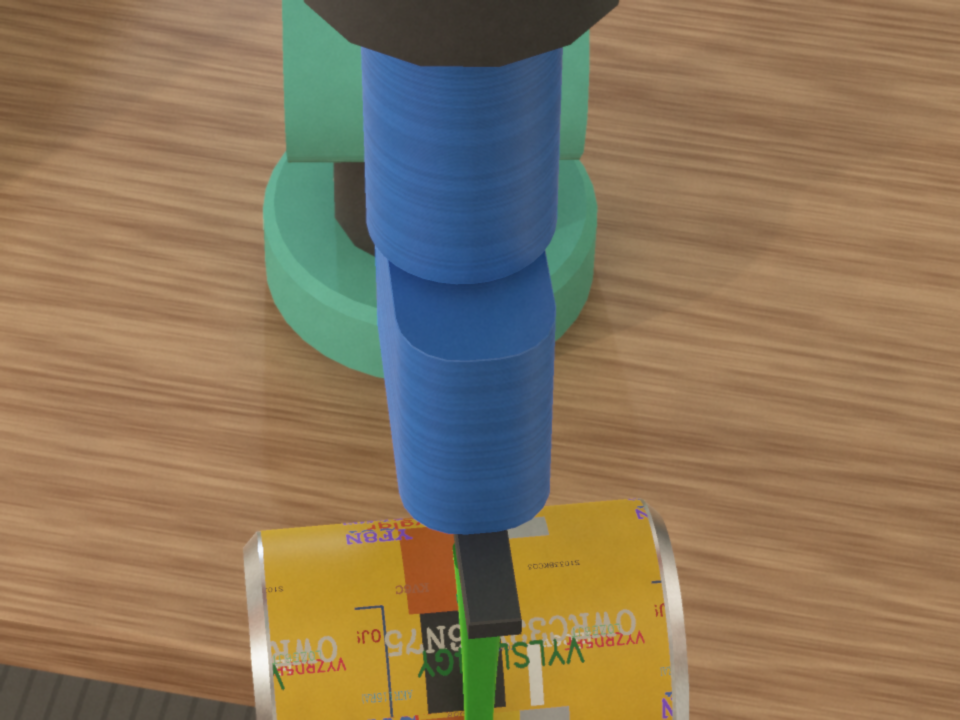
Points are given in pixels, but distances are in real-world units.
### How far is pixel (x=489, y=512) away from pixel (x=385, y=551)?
Around 8.9 cm.

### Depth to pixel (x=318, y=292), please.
103.0 cm or so.

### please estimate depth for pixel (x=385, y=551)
It's 76.1 cm away.

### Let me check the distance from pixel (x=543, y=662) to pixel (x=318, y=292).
That's roughly 30.8 cm.

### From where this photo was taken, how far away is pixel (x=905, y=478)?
It's about 102.3 cm away.

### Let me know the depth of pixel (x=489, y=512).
I'd say 67.7 cm.

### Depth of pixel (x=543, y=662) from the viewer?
Somewhere near 74.8 cm.

